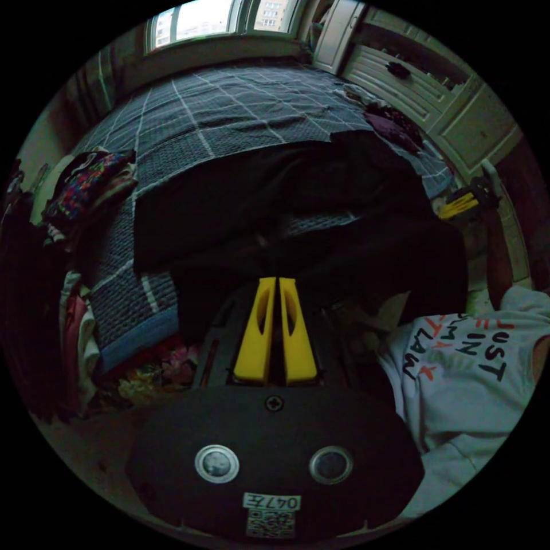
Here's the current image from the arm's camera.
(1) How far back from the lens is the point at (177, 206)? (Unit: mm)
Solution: ~271 mm.
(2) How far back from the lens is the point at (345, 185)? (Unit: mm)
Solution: ~354 mm.
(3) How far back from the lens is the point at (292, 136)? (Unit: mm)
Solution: ~386 mm.
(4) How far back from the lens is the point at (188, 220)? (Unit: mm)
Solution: ~268 mm.
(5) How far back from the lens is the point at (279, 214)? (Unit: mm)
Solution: ~301 mm.
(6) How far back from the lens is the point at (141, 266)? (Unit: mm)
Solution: ~236 mm.
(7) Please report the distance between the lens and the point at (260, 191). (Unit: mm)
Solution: ~304 mm.
